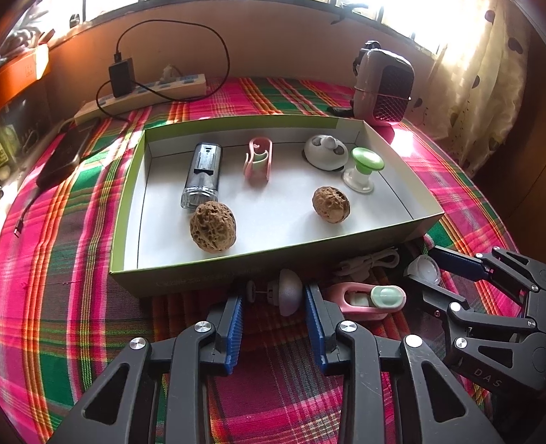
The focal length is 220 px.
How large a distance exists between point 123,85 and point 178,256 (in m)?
0.35

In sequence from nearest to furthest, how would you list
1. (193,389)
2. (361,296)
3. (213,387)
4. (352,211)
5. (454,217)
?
(193,389), (213,387), (361,296), (352,211), (454,217)

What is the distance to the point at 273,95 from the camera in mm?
344

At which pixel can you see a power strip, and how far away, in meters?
[142, 96], 0.273 meters

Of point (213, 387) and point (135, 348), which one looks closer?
point (135, 348)

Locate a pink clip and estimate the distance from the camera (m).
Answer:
(258, 159), 0.188 m

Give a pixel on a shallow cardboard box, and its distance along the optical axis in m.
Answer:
[274,265], 0.118 m

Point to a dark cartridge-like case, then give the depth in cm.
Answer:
(201, 175), 15.1 cm

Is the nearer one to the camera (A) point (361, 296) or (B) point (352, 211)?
(A) point (361, 296)

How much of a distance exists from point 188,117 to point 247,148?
118mm

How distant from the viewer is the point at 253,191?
0.18 meters

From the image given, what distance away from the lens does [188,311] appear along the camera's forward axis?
0.11 m

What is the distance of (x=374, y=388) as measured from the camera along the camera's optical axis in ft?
0.15

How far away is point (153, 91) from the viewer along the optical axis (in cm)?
27.4

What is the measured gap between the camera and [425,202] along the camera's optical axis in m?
0.17

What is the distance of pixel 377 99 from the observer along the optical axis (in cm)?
26.4

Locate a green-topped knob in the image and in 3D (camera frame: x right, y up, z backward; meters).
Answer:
(363, 168), at (0.081, 0.048, -0.182)

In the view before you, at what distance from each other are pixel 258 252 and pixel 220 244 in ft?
0.11

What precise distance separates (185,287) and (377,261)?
12.8 cm

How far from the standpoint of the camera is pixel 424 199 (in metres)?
0.17

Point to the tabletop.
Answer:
[78, 307]

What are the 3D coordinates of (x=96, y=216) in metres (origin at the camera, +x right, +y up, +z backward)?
(-0.153, 0.006, -0.146)

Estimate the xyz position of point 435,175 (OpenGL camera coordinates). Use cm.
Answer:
(23.9, 7.1, -25.4)
